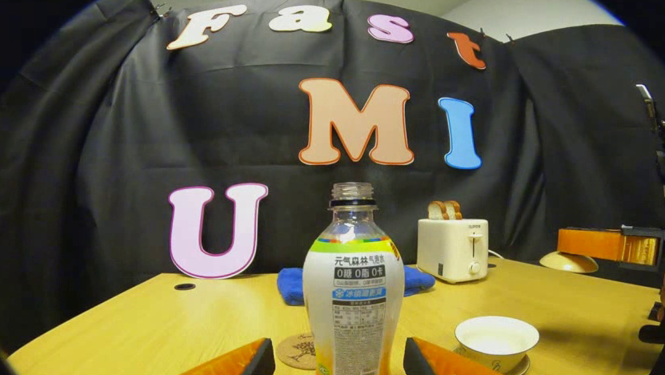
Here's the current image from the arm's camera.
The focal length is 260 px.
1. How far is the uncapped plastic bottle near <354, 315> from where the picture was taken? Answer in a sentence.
It's 11.9 centimetres away.
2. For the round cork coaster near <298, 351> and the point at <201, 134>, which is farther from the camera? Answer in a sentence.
The point at <201, 134> is farther.
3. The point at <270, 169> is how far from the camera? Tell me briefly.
69.7 centimetres or so.
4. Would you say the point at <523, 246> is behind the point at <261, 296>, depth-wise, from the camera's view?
yes
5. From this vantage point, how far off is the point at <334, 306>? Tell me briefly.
Close to 12.3 centimetres.
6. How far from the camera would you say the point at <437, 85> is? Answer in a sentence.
I'd estimate 83.3 centimetres.
